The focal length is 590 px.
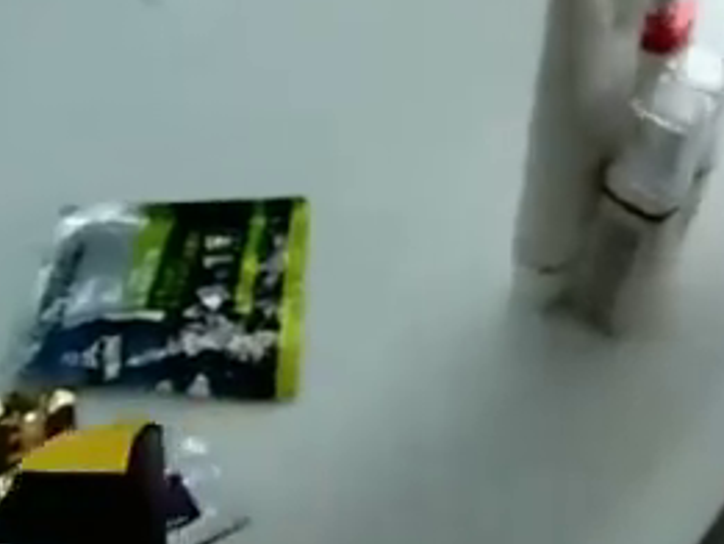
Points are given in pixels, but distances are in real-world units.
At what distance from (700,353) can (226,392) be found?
213 mm

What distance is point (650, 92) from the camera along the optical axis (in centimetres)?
17.0

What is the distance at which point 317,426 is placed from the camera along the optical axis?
0.790ft

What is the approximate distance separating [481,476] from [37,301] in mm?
243

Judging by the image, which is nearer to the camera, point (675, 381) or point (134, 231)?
point (675, 381)

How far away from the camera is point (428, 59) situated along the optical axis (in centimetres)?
39.3

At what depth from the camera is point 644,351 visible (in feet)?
0.791

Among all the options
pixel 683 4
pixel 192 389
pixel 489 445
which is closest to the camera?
pixel 683 4

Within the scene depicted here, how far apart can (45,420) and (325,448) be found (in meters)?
0.138

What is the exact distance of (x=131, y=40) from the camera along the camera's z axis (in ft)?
1.498

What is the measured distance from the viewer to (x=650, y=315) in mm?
252

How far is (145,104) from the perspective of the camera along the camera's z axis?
1.288ft

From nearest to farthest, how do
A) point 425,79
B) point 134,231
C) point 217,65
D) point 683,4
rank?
point 683,4 → point 134,231 → point 425,79 → point 217,65

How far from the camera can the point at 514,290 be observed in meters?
0.270

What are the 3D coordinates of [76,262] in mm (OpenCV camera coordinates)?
(-162, 0, 304)

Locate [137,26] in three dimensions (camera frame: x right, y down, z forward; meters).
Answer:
(-0.212, -0.208, 0.470)

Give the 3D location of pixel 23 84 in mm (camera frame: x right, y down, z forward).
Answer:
(-304, -144, 435)

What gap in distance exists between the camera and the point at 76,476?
9.0cm

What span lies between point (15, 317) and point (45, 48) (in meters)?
0.310

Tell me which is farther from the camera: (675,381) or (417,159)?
(417,159)

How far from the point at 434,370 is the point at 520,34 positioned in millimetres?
286

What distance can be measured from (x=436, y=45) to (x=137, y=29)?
0.896ft
